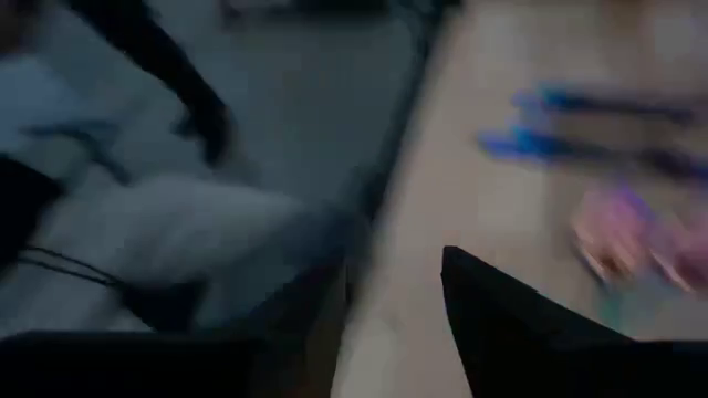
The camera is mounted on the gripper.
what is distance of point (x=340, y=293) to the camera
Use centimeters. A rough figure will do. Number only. 9
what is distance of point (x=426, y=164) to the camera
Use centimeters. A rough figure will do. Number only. 31
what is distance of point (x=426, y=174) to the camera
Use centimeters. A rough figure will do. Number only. 30
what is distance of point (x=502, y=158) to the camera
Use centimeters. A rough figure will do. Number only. 30
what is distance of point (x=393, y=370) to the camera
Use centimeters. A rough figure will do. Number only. 22
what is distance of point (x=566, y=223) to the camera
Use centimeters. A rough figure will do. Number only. 25
